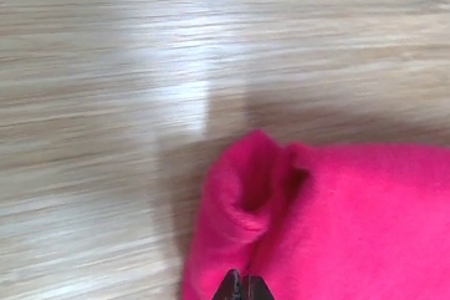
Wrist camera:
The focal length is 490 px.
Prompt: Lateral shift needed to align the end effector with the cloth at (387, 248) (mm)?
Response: right by 55mm

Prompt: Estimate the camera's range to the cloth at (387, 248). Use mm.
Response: around 191mm

